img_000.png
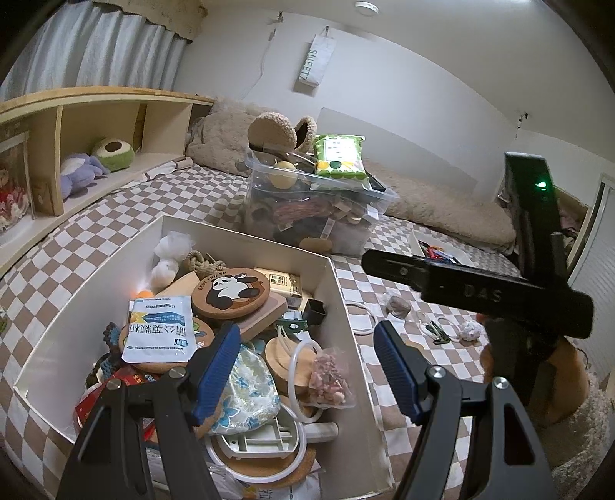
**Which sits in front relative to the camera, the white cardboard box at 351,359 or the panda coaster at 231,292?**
the white cardboard box

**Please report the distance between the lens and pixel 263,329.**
roughly 25.2 centimeters

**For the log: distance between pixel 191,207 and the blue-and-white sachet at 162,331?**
roughly 49.0 centimeters

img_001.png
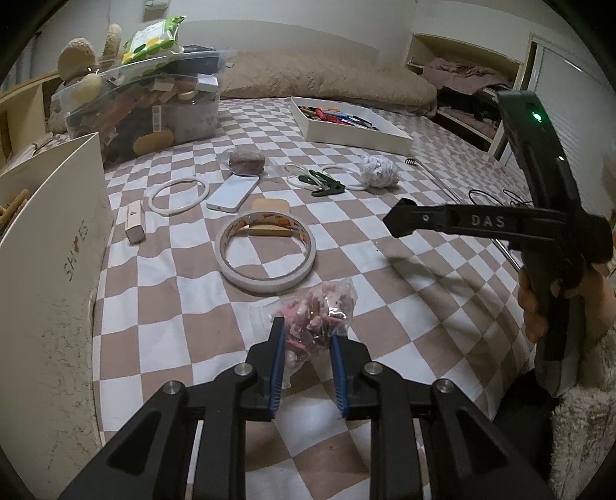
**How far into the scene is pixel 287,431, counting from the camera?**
roughly 11.1 centimeters

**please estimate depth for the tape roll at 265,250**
roughly 21.6 centimeters

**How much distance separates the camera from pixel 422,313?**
roughly 18.7 centimeters

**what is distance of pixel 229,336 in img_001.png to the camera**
roughly 15.0 centimeters

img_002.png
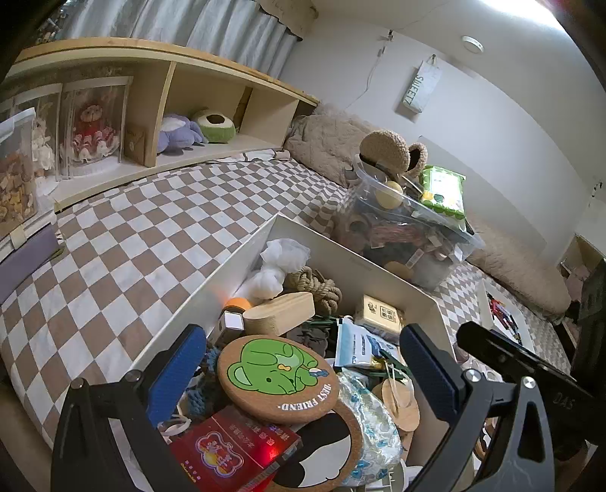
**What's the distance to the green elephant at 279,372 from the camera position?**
roughly 16.2 centimeters

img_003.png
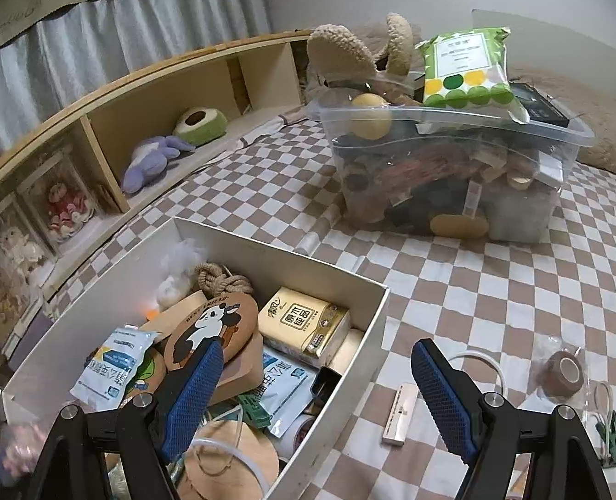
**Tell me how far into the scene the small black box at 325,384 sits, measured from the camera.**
roughly 18.0 centimeters

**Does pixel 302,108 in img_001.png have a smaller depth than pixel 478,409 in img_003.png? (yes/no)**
no

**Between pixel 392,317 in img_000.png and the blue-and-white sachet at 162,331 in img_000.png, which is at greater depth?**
pixel 392,317 in img_000.png

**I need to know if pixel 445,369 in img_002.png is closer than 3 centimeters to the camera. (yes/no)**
no

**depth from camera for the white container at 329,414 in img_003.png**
roughly 14.1 centimeters

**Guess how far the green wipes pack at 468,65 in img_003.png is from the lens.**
roughly 22.9 centimeters

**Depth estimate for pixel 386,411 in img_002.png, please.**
roughly 16.3 centimeters

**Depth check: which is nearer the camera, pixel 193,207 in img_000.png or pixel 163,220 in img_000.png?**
pixel 163,220 in img_000.png

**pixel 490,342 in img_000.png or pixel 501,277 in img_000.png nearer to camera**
pixel 501,277 in img_000.png

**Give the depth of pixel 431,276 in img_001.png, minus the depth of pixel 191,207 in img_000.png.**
-35.3 centimeters

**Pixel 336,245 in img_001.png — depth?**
roughly 23.3 centimeters

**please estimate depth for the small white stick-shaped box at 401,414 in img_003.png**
roughly 19.6 centimeters

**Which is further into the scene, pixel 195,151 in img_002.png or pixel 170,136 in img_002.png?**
pixel 195,151 in img_002.png

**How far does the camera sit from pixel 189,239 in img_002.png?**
roughly 34.4 centimeters

